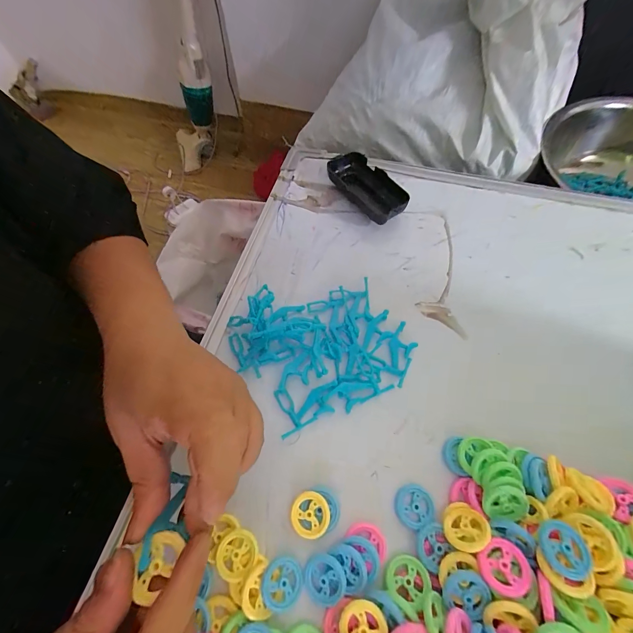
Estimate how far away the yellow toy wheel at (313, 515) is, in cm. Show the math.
Edges: (310, 490), (310, 540)
Actual size: about 3.7 cm
Size in pixels = 540 - 490 = 50 px
Focal length: about 310 px
Depth = focal length * actual size / size in pixels = 310 * 3.7 / 50 = 22.9 cm
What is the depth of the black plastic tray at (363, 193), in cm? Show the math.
Edges: (335, 156), (397, 215)
Actual size: about 10.7 cm
Size in pixels = sqrt((397 - 335)^2 + (215 - 156)^2) = 86 px
Depth = focal length * actual size / size in pixels = 310 * 10.7 / 86 = 38.6 cm
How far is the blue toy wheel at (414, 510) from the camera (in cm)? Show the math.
Edges: (414, 483), (414, 531)
Actual size: about 3.7 cm
Size in pixels = 531 - 483 = 48 px
Depth = focal length * actual size / size in pixels = 310 * 3.7 / 48 = 23.9 cm
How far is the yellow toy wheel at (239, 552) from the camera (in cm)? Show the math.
Edges: (236, 528), (236, 583)
Actual size: about 3.9 cm
Size in pixels = 583 - 528 = 55 px
Depth = focal length * actual size / size in pixels = 310 * 3.9 / 55 = 22.0 cm
